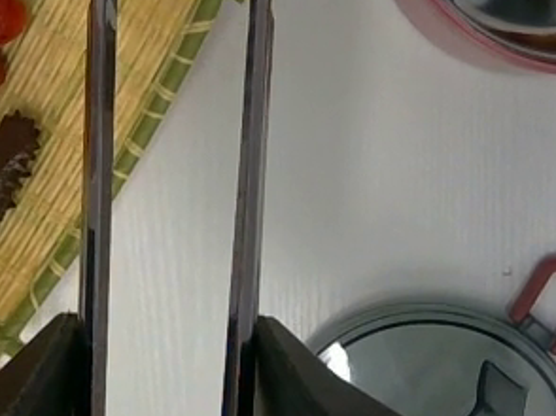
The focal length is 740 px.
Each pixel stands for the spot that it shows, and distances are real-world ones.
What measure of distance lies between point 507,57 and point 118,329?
0.217 metres

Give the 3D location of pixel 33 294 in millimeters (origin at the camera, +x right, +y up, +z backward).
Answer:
(-118, -41, -344)

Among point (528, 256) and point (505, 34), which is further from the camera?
point (528, 256)

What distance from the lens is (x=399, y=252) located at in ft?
1.174

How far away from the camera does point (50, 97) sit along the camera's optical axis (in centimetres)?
34.1

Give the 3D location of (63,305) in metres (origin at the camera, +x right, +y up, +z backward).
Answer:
(-0.107, -0.049, -0.358)

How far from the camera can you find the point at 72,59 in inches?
13.30

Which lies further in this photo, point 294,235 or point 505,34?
point 294,235

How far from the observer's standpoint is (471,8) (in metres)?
0.335

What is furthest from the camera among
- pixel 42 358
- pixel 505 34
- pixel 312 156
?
pixel 312 156

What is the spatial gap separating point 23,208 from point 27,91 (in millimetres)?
56

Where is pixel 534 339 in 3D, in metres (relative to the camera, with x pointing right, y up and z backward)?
(0.116, -0.061, -0.356)

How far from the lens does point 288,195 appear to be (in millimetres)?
354

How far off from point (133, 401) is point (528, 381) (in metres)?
0.190

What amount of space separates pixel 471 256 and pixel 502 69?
0.279 feet

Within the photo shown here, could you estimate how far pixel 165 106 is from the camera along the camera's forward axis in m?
0.335

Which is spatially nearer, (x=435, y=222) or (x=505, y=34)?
(x=505, y=34)

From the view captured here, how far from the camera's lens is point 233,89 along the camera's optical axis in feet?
1.134

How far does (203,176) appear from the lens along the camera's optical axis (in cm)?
35.3

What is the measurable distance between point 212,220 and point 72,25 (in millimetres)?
112

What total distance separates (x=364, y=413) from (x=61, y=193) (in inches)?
10.91

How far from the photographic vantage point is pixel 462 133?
1.142 feet

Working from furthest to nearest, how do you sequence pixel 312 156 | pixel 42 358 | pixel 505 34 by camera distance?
pixel 312 156, pixel 505 34, pixel 42 358
